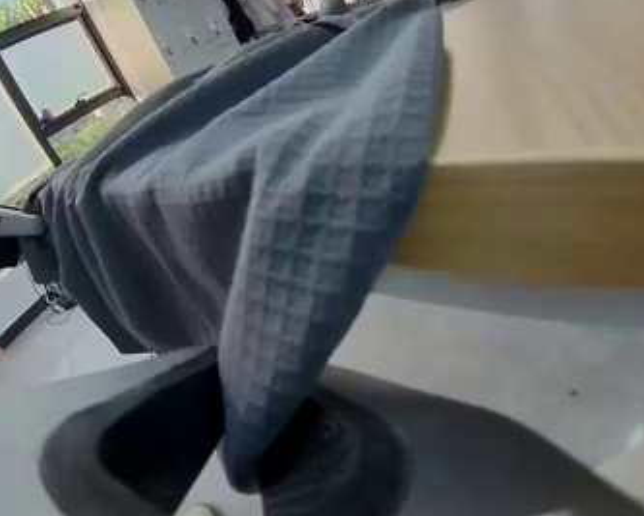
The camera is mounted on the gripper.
Q: Which one is farther, camera-wise: the point at (105,57) or the point at (41,37)? Tell me briefly.
A: It would be the point at (105,57).
Q: Q: distance between the point at (41,37) and the point at (68,37)? Tell me briefly.
A: 0.8 ft
Q: Is it the case that the point at (287,8) lies farther from the camera than the point at (57,134)?
A: Yes
Q: Tell me how far into the scene the point at (68,37) sits, measured from the camera. Tell me briefly.
A: Somewhere near 4.5 ft.
